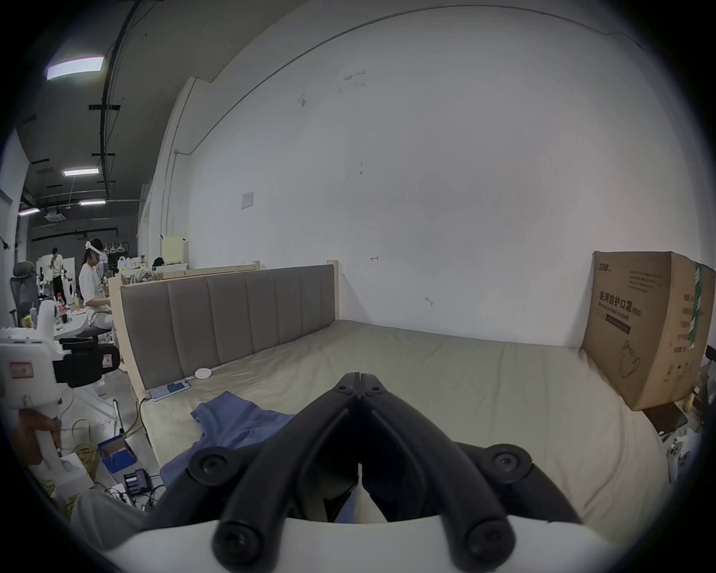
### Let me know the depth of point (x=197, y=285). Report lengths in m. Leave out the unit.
0.61

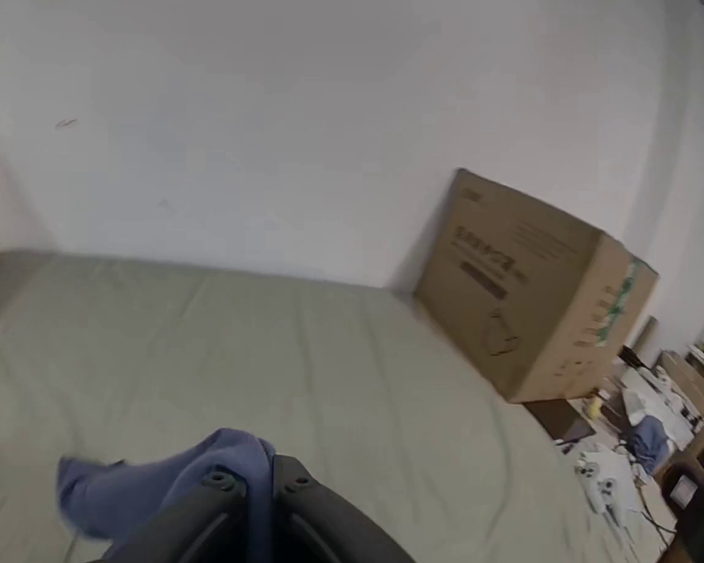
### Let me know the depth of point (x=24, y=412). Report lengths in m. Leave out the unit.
0.34

